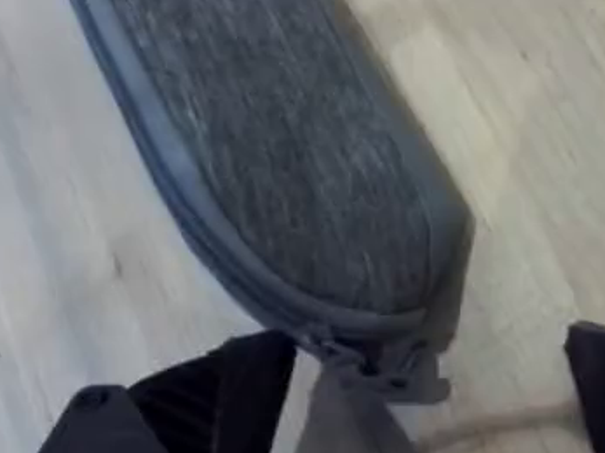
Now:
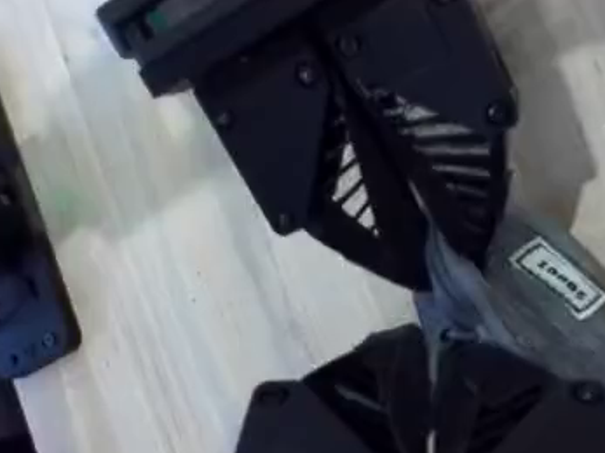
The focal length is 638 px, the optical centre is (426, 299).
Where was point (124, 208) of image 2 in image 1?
out of view
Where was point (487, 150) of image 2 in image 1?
moved
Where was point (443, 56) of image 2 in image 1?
out of view
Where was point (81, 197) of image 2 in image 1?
out of view
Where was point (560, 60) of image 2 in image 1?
out of view
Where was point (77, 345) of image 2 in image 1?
out of view
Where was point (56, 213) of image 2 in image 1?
out of view
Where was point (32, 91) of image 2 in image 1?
out of view
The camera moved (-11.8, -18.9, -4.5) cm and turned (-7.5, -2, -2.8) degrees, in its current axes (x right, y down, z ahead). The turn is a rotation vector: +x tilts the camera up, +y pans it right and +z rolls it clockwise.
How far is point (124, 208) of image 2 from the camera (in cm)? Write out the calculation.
Same point in image 1: out of view, so can't triangulate
Depth by eye ≈ 37.6 cm
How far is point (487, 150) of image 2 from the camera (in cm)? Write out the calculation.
Same point in image 1: it moved, so can't triangulate
Depth by eye ≈ 19.2 cm
